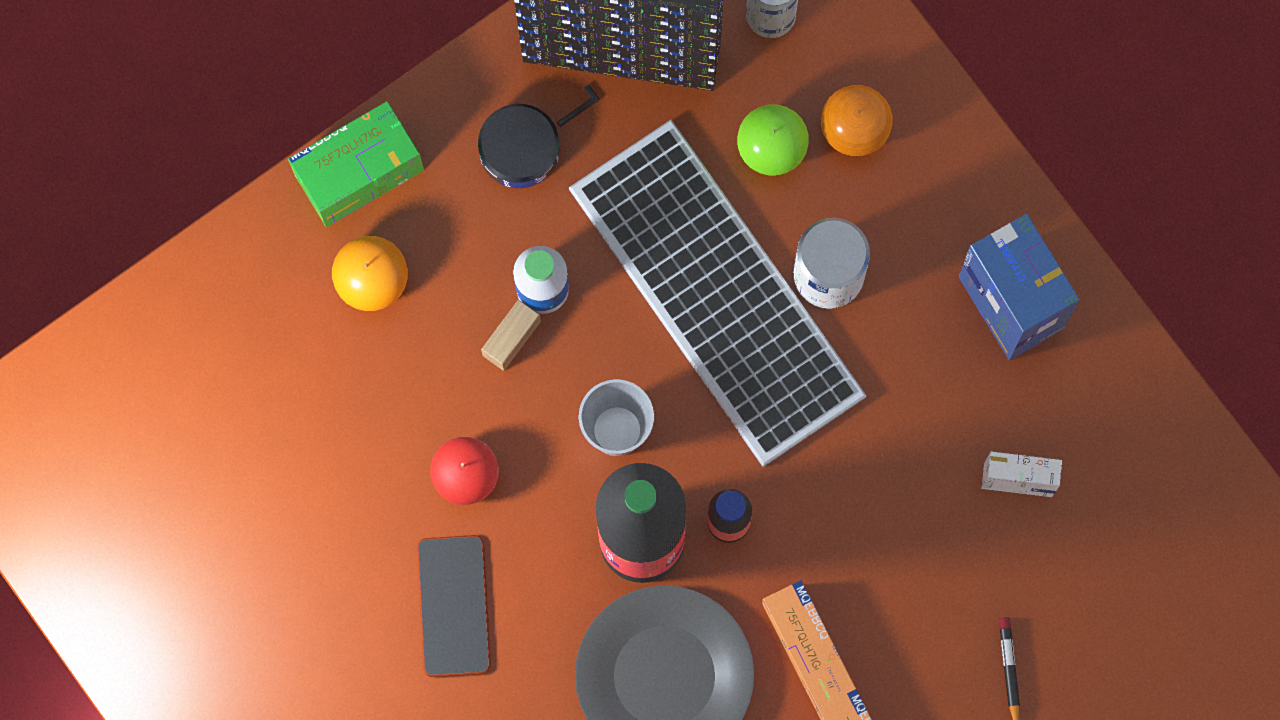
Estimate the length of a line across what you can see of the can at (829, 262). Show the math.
Real size ≈ 7.3 cm
Edges: (796, 256), (866, 270)
Apparent size = √((866 - 796)² + (270 - 256)²) = 71 px
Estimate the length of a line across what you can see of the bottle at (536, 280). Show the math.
Real size ≈ 5.4 cm
Edges: (515, 283), (567, 276)
Apparent size = √((567 - 515)² + (283 - 276)²) = 52 px
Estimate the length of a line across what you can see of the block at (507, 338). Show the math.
Real size ≈ 6.7 cm
Edges: (491, 361), (530, 309)
Apparent size = √((530 - 491)² + (361 - 309)²) = 65 px
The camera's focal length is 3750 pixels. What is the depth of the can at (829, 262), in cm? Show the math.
Depth = focal length · real size / apparent size = 3750 · 7.3 / 71 = 385.6 cm
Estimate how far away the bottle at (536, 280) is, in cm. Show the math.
Depth = focal length · real size / apparent size = 3750 · 5.4 / 52 = 389.4 cm
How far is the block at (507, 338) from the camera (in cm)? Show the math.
Depth = focal length · real size / apparent size = 3750 · 6.7 / 65 = 386.5 cm
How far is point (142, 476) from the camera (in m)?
3.886
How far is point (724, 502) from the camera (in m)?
3.764
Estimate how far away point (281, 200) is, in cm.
394.0
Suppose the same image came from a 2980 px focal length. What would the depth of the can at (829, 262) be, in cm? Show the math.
Depth = focal length · real size / apparent size = 2980 · 7.3 / 71 = 306.4 cm
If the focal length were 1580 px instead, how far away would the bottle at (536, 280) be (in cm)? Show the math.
Depth = focal length · real size / apparent size = 1580 · 5.4 / 52 = 164.1 cm
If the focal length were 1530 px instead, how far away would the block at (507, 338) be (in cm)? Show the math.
Depth = focal length · real size / apparent size = 1530 · 6.7 / 65 = 157.7 cm
